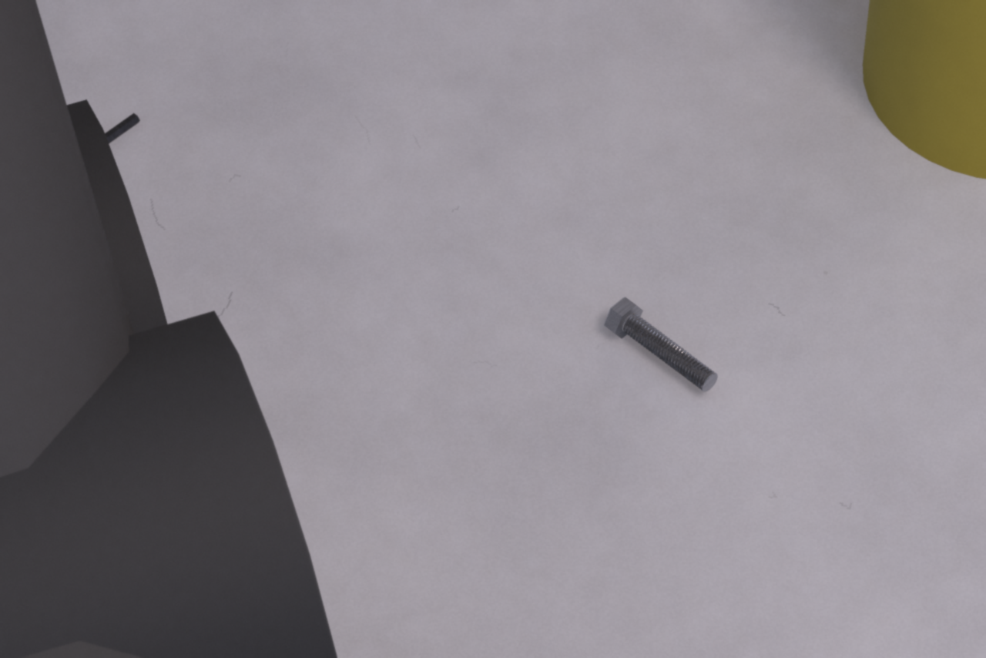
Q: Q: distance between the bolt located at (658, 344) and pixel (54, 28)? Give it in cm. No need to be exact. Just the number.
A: 21
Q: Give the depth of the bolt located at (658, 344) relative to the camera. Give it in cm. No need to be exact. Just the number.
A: 76
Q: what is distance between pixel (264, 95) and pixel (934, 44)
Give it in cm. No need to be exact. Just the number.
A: 19
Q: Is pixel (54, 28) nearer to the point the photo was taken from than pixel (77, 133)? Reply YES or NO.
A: NO
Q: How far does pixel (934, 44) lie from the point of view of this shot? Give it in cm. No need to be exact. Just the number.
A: 77
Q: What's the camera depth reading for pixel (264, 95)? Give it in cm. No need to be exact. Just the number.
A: 82
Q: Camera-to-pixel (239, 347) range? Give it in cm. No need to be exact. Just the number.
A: 77
